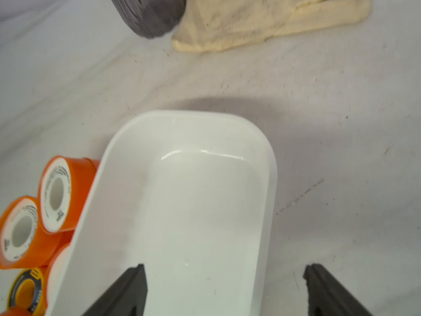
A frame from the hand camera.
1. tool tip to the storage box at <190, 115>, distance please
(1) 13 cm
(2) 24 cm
(1)
